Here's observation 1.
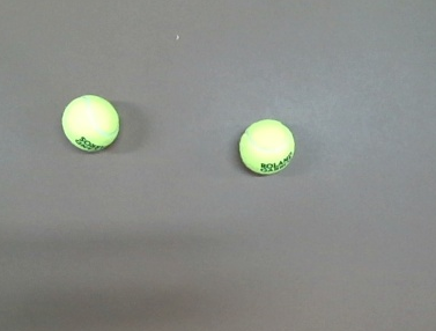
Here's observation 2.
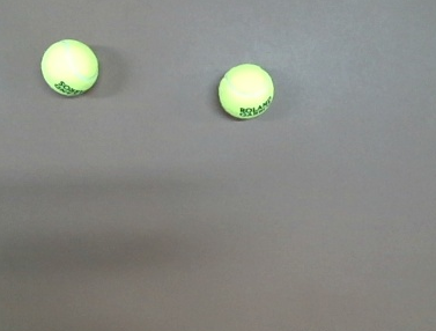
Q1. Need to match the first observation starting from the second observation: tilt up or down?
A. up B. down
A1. A. up

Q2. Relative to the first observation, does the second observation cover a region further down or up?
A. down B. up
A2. A. down

